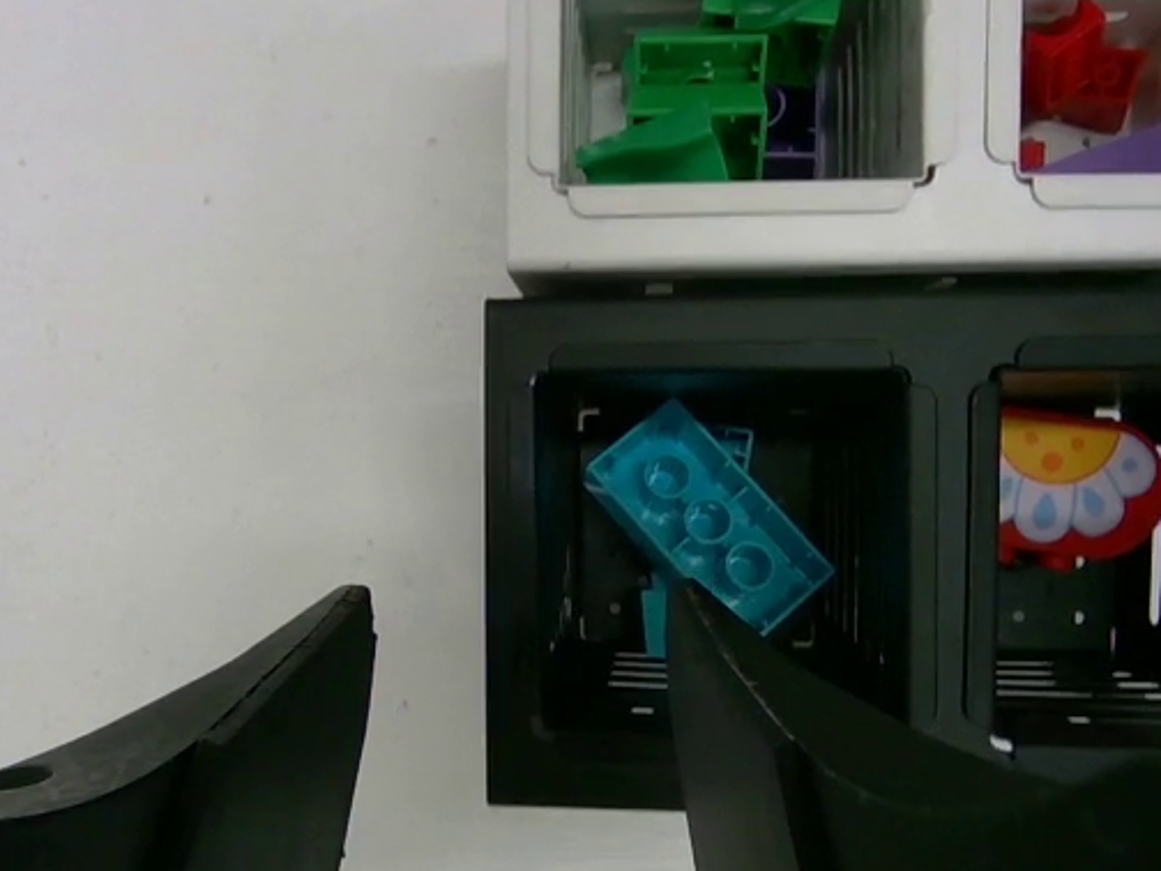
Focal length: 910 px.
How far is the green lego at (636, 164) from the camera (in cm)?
20.7
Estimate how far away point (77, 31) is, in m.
0.336
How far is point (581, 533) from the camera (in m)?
0.287
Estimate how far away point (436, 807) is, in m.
0.324
